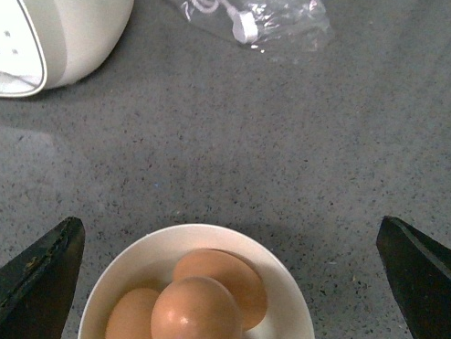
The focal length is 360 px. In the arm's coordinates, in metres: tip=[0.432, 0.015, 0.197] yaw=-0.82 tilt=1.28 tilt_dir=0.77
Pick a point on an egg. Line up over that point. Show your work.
Egg: pixel (195, 324)
Spot straight below the gripper: (218, 316)
Offset right in the image ≈ -0.010 m
Offset up in the image ≈ -0.003 m
Image right, in the arm's axes = (cos(yaw), sin(yaw)) = (cos(-0.82), sin(-0.82)) = (0.682, -0.731)
Image up, in the arm's axes = (-sin(yaw), cos(yaw)) = (0.731, 0.682)
Move = offset right · image right + offset up · image up = -0.010 · (0.682, -0.731) + (-0.003) · (0.731, 0.682) = (-0.009, 0.005) m
Goal = tip + move = (0.432, 0.015) + (-0.009, 0.005) = (0.423, 0.020) m
Distance to move = √((-0.009)² + 0.005²) = 0.010 m
Already lined up (within 0.02 m)? 0.010 < 0.02, so yes
